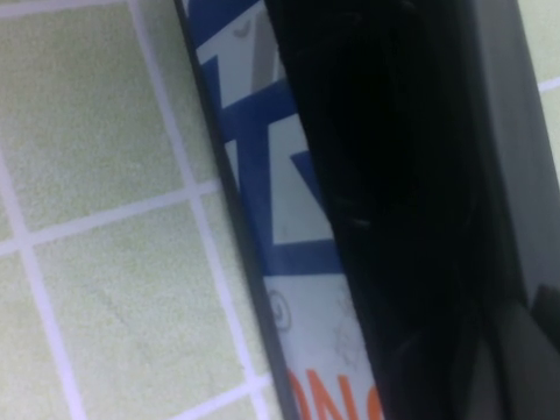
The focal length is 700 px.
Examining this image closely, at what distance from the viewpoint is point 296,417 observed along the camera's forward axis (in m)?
0.168

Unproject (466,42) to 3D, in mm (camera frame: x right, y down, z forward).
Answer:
(28, -25, 108)

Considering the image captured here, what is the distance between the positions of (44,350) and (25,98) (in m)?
0.055

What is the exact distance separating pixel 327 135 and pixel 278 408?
0.237ft

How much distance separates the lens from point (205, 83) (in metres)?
0.173

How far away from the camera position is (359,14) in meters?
0.123

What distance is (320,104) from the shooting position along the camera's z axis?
0.450 feet

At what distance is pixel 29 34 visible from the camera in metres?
0.155

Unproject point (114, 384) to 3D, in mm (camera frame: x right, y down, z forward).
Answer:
(-36, 38, 154)

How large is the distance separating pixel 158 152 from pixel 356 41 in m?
0.061

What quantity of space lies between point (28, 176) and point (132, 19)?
46mm

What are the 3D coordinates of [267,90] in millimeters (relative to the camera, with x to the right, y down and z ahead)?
(-3, -26, 152)

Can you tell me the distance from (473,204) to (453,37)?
26 mm

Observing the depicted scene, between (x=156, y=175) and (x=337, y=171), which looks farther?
(x=156, y=175)

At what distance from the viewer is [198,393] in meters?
0.163

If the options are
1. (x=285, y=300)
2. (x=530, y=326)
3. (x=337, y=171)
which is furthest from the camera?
(x=285, y=300)

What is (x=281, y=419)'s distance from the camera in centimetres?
17.1

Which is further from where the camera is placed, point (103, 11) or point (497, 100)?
point (103, 11)

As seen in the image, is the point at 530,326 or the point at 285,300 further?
the point at 285,300

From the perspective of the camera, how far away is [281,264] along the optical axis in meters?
0.162

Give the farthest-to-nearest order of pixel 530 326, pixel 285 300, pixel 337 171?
pixel 285 300 → pixel 337 171 → pixel 530 326

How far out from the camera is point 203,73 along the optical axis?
172 millimetres

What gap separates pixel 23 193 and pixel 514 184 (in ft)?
0.324
